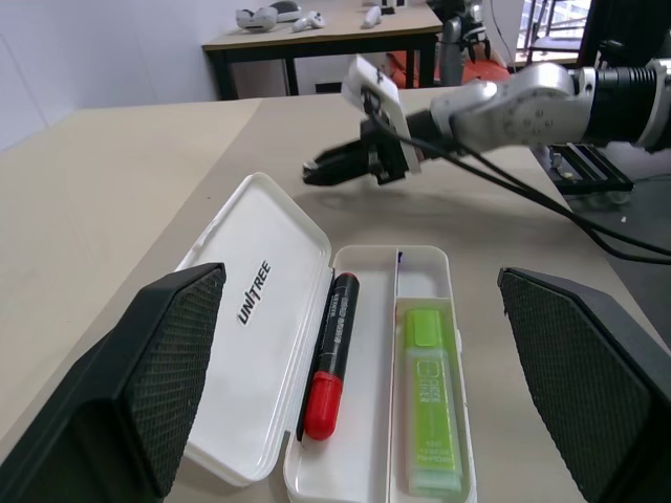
1. Which one is deeper in the image, the highlighter at (x=430, y=403) or pixel (x=541, y=370)?
the highlighter at (x=430, y=403)
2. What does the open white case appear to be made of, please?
White plastic
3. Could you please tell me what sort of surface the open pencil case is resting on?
It is resting on a smooth, light-coloured tabletop.
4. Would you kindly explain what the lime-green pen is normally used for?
It is normally used for highlighting text on paper.
